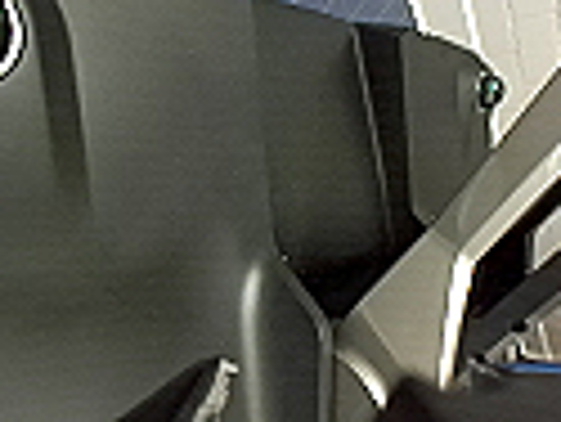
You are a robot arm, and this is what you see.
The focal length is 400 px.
Is the surface at (x=482, y=83) more remote from the camera than the surface at (x=109, y=374)?
[a] Yes
[b] No
[a]
From this vantage point, how far off is the surface at (x=554, y=132)?
[a] 398 mm
[b] 190 mm
[b]
Estimate, in the real 3D scene, the distance from the surface at (x=109, y=374) to the surface at (x=298, y=240).
[a] 186 mm
[b] 106 mm
[a]
